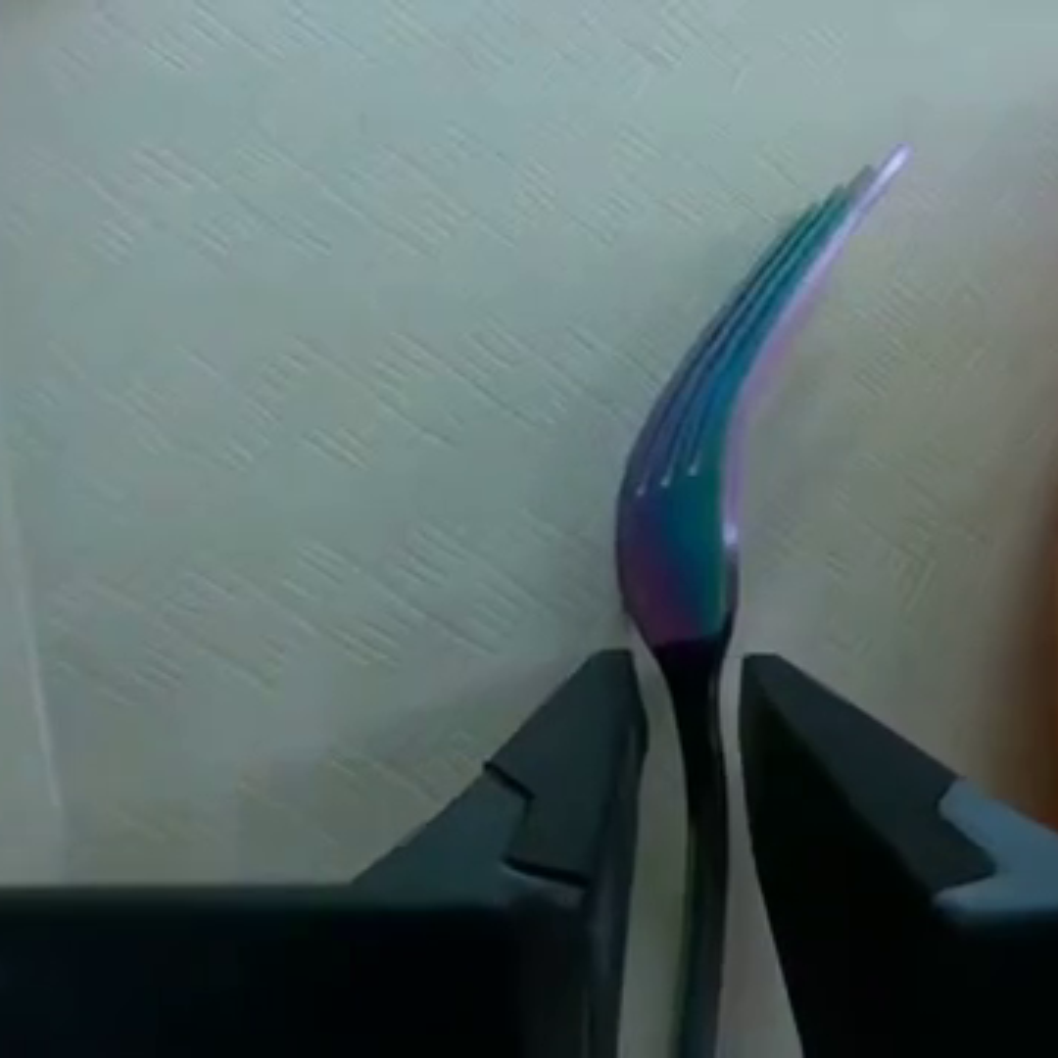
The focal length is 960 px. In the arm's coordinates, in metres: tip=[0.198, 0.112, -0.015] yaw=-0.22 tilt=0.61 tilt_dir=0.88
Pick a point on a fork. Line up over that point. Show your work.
Fork: at (686, 545)
Going straight down, the gripper lands at: (708, 703)
Error right in the image ≈ -0.004 m
Error up in the image ≈ 0.018 m
Image right, in the arm's axes = (cos(yaw), sin(yaw)) = (cos(-0.22), sin(-0.22)) = (0.976, -0.218)
Image up, in the arm's axes = (-sin(yaw), cos(yaw)) = (0.218, 0.976)
Move = error right × image right + error up × image up = -0.004 × (0.976, -0.218) + 0.018 × (0.218, 0.976) = (0.000, 0.018) m
New position = tip + move = (0.198, 0.112) + (0.000, 0.018) = (0.198, 0.130) m
Distance to move = √(0.000² + 0.018²) = 0.018 m
Lined up before moving (within 0.02 m)? 0.018 < 0.02, so yes
